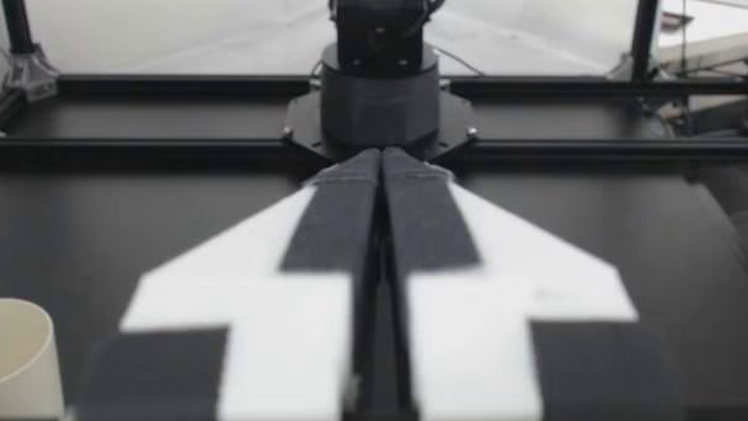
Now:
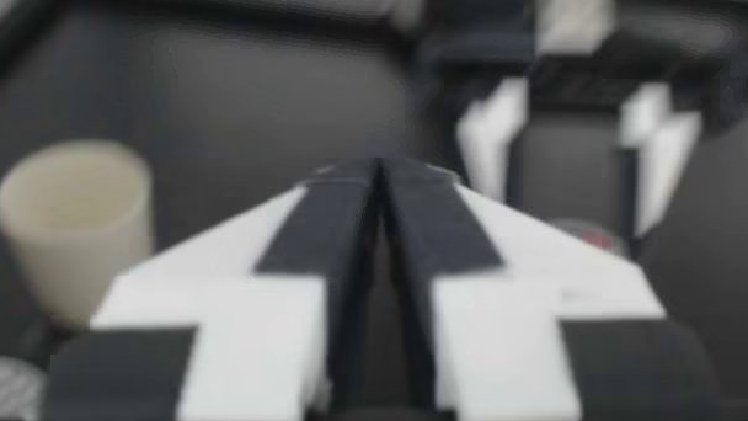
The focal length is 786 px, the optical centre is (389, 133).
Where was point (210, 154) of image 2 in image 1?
[126, 287]
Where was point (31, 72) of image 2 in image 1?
out of view
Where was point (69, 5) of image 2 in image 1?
out of view
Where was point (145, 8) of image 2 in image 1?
[55, 157]
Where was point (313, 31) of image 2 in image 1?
[220, 160]
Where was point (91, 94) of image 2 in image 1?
[4, 245]
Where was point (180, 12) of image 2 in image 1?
[89, 158]
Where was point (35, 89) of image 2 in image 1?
out of view
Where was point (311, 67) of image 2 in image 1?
[221, 193]
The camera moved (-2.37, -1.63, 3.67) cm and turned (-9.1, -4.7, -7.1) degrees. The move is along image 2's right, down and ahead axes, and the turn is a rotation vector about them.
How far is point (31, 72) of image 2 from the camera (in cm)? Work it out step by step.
Match in image 1: out of view, so can't triangulate
Depth by eye ≈ 62.8 cm
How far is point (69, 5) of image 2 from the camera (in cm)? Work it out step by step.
Match in image 1: out of view, so can't triangulate
Depth by eye ≈ 71.4 cm
